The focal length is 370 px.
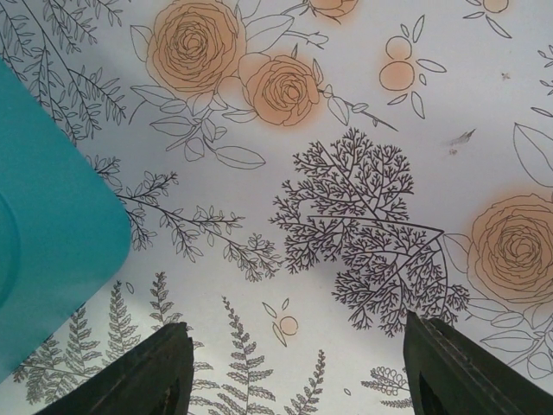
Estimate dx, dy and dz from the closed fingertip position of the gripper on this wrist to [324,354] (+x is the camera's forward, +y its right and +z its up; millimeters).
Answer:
(46, 11, -22)

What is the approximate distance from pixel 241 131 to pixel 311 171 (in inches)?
1.25

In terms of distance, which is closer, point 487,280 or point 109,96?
point 487,280

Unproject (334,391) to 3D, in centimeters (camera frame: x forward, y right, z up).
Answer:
(14.0, 2.3, -7.1)

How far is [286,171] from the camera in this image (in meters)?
0.143

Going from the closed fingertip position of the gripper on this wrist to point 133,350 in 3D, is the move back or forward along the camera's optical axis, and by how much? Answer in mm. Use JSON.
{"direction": "back", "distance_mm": 18}

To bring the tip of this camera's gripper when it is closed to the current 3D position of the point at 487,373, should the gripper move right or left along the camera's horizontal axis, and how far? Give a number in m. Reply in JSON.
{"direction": "right", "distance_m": 0.029}

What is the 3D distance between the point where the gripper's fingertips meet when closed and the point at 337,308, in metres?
0.048

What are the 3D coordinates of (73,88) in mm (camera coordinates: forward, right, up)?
(160, -85, 50)

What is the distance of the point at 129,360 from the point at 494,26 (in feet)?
0.500

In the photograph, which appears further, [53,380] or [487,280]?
[53,380]

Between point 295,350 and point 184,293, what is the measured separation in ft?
0.163

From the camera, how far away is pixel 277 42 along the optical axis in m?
0.143

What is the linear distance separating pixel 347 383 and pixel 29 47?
0.626 feet

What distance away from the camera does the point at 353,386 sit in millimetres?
139

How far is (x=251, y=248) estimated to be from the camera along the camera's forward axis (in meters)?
0.146

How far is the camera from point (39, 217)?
112mm

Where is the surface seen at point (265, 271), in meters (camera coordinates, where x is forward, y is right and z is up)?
(0.145, -0.004, -0.025)

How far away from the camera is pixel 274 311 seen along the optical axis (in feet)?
0.475

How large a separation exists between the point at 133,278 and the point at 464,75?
0.151 m

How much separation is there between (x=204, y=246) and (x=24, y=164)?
66 mm

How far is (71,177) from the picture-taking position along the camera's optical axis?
0.141 metres

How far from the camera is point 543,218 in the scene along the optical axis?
0.411ft

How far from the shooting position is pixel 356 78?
137mm

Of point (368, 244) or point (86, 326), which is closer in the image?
point (368, 244)
